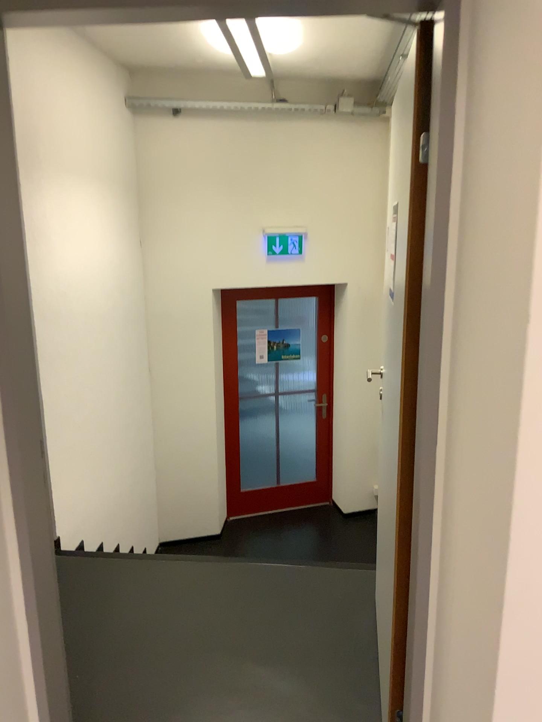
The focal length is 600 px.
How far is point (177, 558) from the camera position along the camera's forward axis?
2.87m

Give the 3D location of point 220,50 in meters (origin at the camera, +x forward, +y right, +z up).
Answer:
(3.58, -0.30, 1.81)

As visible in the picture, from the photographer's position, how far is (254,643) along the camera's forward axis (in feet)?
7.51

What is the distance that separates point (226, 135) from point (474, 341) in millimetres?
3775

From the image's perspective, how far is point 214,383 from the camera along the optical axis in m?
4.78

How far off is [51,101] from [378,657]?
110 inches

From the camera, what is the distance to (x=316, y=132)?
457 cm

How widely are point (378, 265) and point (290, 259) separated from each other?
2.47 ft

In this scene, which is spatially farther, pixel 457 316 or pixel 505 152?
pixel 457 316

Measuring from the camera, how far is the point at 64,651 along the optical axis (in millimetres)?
2232

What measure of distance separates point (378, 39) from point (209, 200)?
5.28ft

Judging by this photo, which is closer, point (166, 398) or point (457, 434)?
point (457, 434)

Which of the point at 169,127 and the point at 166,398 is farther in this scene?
the point at 166,398

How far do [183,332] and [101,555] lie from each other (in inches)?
81.9

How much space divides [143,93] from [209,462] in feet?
9.25

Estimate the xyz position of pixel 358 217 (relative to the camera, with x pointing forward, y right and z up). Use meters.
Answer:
(4.81, 0.71, 1.09)

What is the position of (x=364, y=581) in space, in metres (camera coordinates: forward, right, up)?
(2.65, 0.42, -1.01)

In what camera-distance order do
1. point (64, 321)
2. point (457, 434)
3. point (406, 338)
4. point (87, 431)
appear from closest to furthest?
point (457, 434), point (406, 338), point (64, 321), point (87, 431)

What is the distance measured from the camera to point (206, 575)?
2.70 metres

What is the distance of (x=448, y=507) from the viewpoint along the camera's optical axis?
3.92 ft

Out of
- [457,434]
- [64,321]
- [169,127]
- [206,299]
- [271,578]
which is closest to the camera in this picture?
[457,434]

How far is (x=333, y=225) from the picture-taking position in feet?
15.7

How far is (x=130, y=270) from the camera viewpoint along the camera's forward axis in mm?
4152
